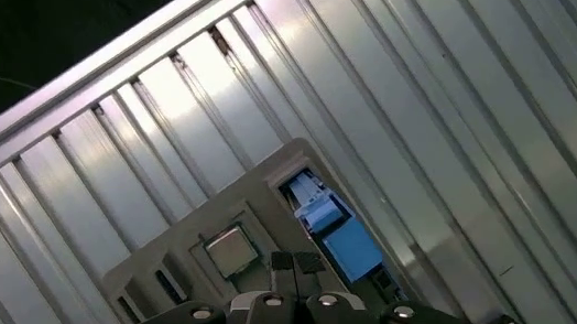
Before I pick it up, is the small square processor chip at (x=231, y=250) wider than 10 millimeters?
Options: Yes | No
Yes

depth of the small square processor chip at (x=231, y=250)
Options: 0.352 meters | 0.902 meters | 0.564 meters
0.352 meters

